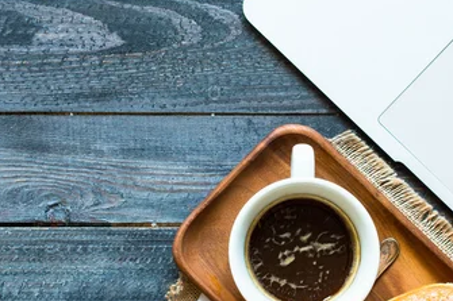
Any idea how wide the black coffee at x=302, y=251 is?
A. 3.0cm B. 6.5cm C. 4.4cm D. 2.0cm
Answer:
B
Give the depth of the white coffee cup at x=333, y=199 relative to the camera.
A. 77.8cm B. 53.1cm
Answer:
A
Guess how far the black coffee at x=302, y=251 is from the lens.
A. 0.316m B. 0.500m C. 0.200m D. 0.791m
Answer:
D
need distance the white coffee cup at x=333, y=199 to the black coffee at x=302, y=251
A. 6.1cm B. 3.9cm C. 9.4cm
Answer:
B
